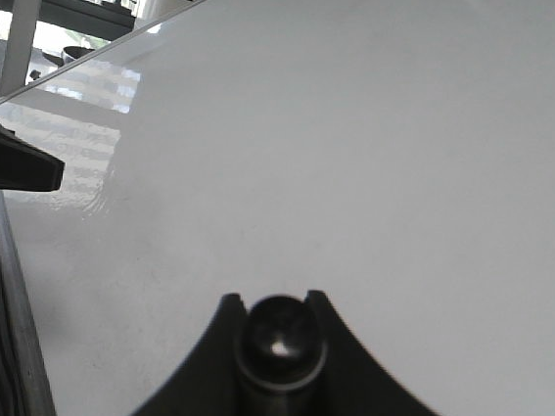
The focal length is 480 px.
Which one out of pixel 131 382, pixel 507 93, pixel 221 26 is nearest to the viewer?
pixel 131 382

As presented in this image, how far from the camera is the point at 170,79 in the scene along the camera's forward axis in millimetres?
678

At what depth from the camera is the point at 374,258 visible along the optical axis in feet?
1.26

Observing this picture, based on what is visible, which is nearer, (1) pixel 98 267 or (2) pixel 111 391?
(2) pixel 111 391

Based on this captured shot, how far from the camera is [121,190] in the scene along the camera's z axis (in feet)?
1.76

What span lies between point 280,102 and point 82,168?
257 millimetres

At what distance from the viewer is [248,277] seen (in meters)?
0.41

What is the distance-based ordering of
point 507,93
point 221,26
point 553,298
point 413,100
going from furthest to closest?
point 221,26, point 413,100, point 507,93, point 553,298

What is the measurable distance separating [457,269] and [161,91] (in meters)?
0.47

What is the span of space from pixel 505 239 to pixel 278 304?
0.32m

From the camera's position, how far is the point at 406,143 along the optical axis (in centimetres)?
45.6

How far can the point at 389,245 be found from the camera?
1.277ft

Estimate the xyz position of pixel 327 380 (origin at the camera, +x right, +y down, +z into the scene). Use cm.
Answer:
(0.8, 2.8, 7.8)

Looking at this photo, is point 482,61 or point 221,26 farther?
point 221,26

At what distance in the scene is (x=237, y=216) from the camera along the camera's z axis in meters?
0.46

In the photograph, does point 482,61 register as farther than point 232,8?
No

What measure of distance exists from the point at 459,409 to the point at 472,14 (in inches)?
17.53

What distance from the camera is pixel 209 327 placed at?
9.3 centimetres

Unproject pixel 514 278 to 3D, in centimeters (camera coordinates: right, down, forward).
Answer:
(16.6, 4.9, 34.1)

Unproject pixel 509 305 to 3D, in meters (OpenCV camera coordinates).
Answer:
(0.157, 0.066, 0.329)

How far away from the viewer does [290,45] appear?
2.099ft

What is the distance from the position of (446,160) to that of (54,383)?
0.38m

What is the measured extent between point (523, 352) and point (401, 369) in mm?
76
